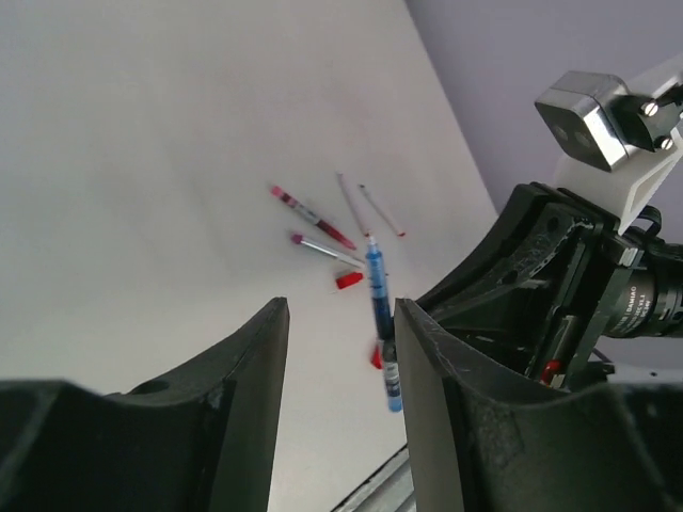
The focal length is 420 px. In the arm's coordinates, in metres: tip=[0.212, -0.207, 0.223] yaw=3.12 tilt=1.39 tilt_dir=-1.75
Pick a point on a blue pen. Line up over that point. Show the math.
Blue pen: pixel (376, 264)
Where the gripper would land: (149, 384)
Error right in the picture ≈ 0.050 m
Error up in the picture ≈ 0.043 m
Picture right, in the arm's axes = (cos(yaw), sin(yaw)) = (cos(3.12), sin(3.12)) = (-1.000, 0.022)
Picture up, in the arm's axes = (-sin(yaw), cos(yaw)) = (-0.022, -1.000)
Move = error right × picture right + error up × picture up = 0.050 × (-1.000, 0.022) + 0.043 × (-0.022, -1.000) = (-0.051, -0.042) m
Goal = tip + move = (0.212, -0.207) + (-0.051, -0.042) = (0.161, -0.249) m
Length of the move = √((-0.051)² + (-0.042)²) = 0.066 m
Lined up to begin with (within 0.02 m)? 0.066 ≥ 0.02, so no
